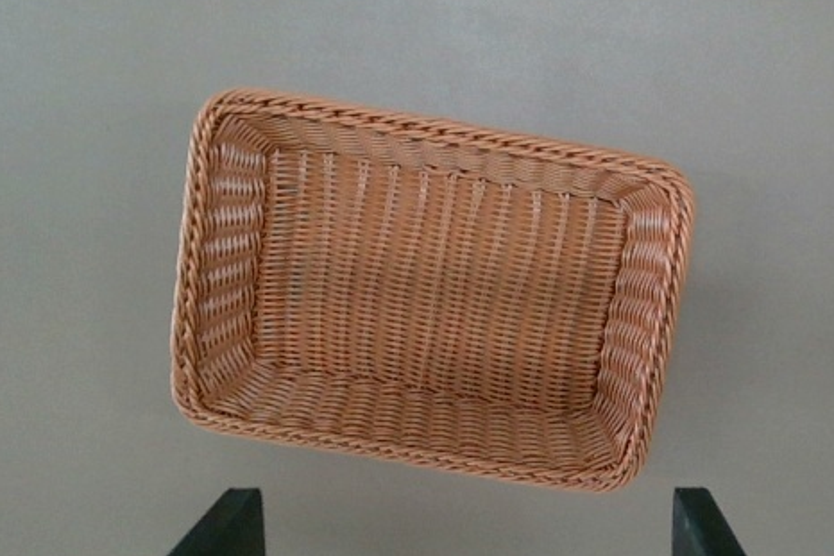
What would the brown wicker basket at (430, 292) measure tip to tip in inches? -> 13.5 inches.
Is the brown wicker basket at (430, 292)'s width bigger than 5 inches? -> Yes.
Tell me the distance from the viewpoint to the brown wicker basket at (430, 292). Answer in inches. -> 21.1 inches.
